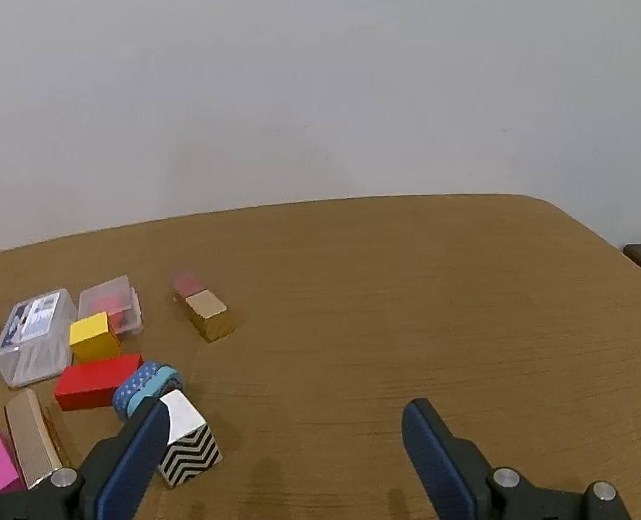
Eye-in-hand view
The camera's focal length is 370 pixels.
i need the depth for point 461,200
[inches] ~20 in
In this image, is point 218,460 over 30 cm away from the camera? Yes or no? no
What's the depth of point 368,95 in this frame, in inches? ~19 in
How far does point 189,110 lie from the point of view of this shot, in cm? ~48 cm
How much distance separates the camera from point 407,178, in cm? ~54 cm
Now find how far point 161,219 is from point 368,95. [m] ~0.36 m
